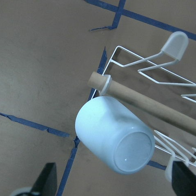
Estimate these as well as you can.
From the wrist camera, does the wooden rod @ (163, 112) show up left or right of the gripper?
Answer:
Right
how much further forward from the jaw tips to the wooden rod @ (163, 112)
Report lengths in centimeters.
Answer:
1.2 centimeters
